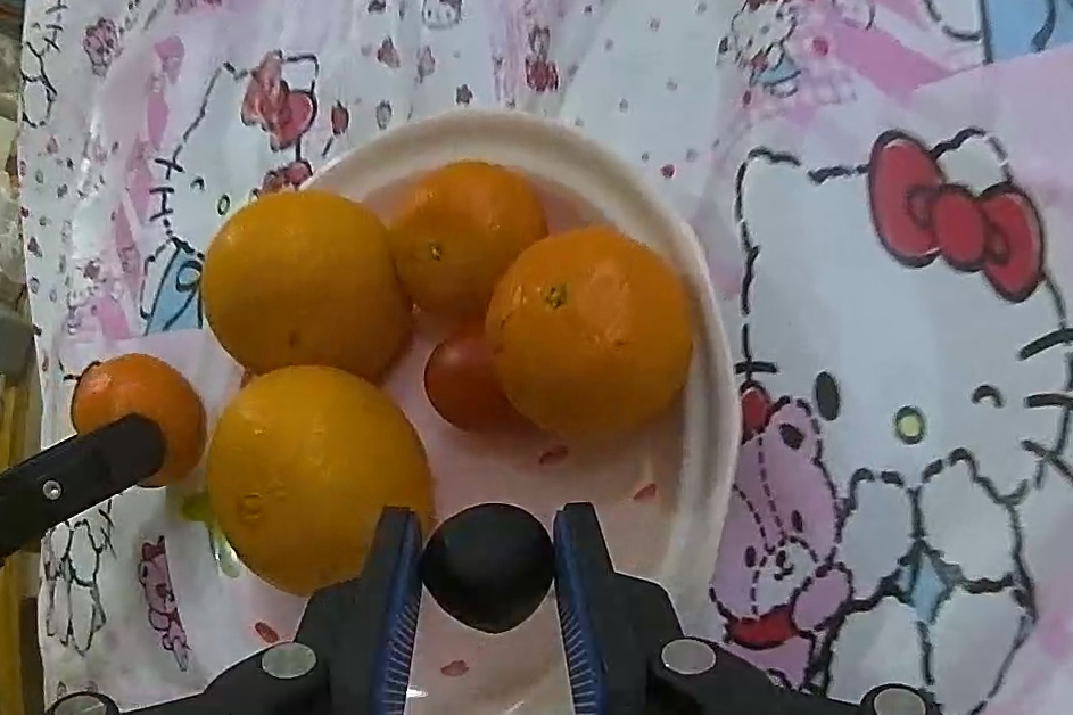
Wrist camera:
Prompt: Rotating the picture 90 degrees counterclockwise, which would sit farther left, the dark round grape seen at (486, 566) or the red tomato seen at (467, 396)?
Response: the red tomato

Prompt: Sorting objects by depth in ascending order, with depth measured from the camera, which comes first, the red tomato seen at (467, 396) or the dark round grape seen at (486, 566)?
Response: the dark round grape

